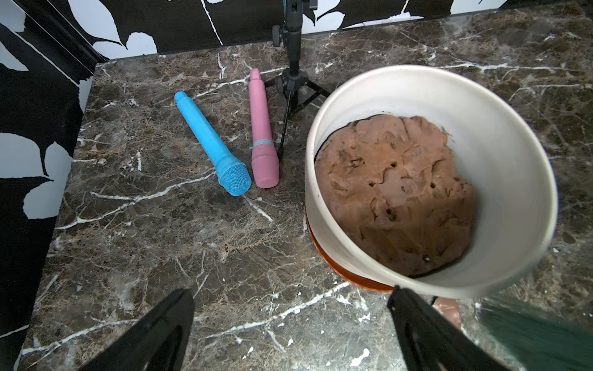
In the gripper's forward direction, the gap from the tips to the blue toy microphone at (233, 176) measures 22.7 centimetres.
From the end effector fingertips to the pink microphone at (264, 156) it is 25.0 centimetres.
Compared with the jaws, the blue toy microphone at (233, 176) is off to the left.
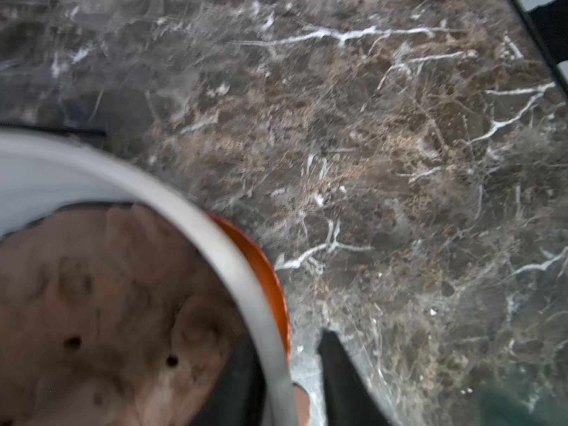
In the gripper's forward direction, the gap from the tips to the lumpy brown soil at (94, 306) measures 2.6 centimetres.
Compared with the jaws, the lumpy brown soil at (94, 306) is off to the left.
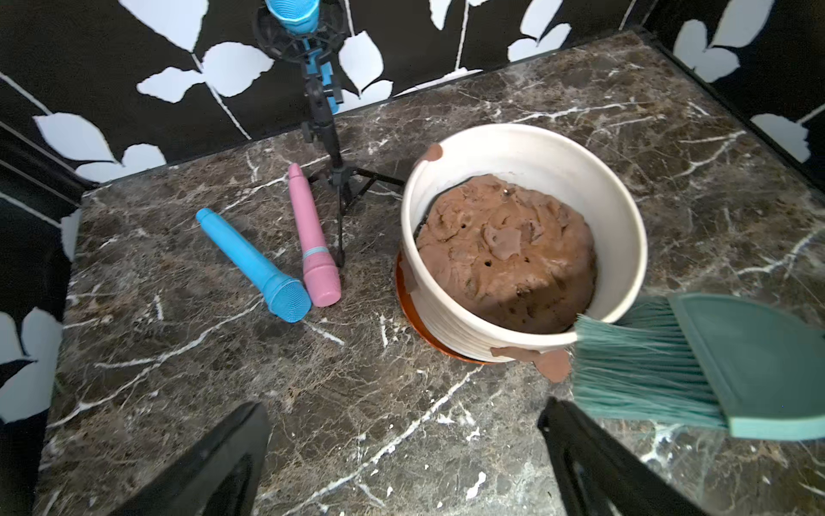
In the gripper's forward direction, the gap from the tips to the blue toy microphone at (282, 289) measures 23.9 centimetres.
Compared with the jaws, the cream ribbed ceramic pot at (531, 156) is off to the right.
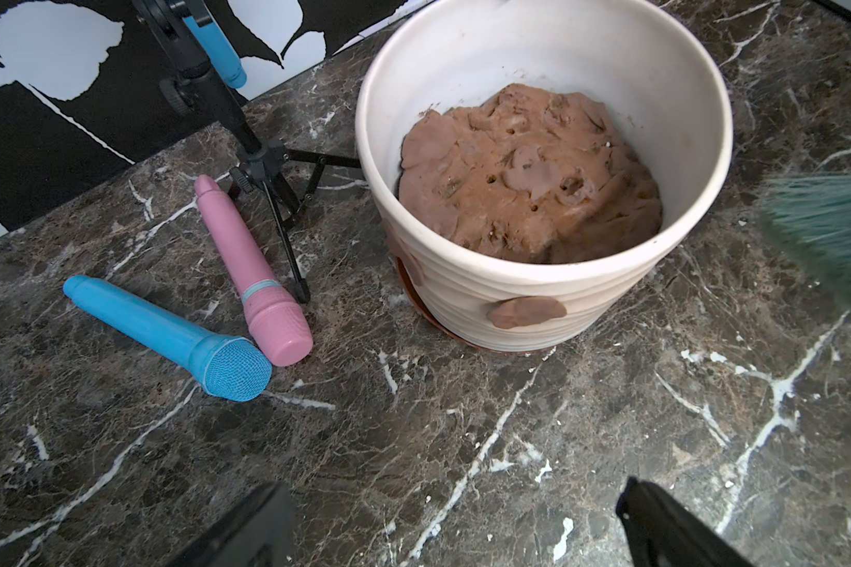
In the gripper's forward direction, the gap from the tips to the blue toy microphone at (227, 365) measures 16.8 centimetres.
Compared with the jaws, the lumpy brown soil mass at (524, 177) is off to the right.
